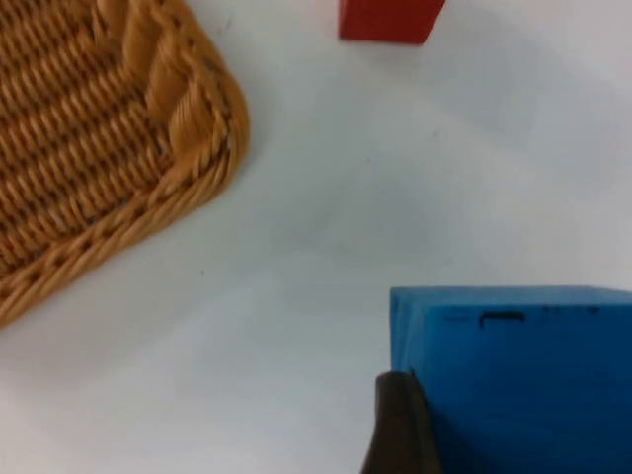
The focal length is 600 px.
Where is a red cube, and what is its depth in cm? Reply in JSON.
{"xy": [390, 20], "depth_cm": 31.5}
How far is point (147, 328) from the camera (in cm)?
29.3
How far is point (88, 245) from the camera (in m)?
0.237
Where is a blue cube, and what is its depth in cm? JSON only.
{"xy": [514, 375], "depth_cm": 10.3}
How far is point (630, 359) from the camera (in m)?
0.104
